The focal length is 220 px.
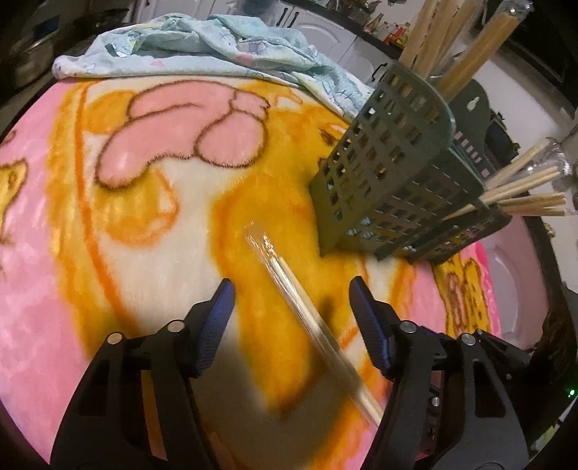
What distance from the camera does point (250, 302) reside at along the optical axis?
0.382 ft

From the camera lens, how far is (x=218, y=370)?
9.1 centimetres

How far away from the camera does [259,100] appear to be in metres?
0.217

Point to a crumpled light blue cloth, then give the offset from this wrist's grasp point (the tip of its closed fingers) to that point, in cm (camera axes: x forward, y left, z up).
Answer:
[216, 46], offset (8.0, 9.7, 28.2)

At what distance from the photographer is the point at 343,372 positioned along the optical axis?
0.116 metres

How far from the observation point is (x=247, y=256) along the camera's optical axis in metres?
0.129

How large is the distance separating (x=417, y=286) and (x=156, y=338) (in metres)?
0.212

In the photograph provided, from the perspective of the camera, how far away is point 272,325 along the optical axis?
0.377 ft

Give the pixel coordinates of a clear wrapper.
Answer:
(299,306)

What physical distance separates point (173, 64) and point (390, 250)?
31.0 centimetres

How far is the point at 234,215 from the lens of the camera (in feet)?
0.452

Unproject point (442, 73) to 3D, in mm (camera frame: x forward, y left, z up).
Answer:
(74, -82, 84)

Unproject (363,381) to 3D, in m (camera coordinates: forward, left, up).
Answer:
(0.117, -0.050, -0.101)

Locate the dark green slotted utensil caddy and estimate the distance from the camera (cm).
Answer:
(389, 174), 10.4 cm

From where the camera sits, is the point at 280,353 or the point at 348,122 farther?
the point at 348,122

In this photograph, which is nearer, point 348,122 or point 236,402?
point 236,402

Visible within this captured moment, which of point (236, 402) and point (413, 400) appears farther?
point (236, 402)

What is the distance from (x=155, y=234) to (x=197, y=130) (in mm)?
97

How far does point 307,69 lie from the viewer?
277 mm

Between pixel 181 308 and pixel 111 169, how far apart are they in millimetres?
105
